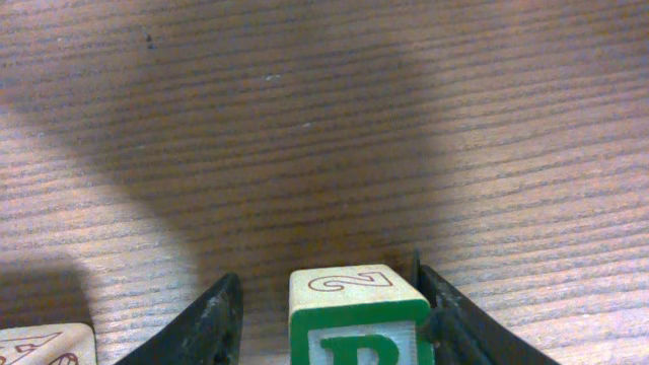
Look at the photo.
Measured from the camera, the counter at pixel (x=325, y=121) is 0.100 meters away.
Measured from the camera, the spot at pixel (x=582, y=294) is 0.101 meters away.
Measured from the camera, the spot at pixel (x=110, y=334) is 0.097 meters away.
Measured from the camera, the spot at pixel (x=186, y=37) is 0.098 meters away.
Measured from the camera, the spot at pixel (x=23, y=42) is 0.097 meters away.
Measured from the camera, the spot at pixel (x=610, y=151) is 0.102 meters away.
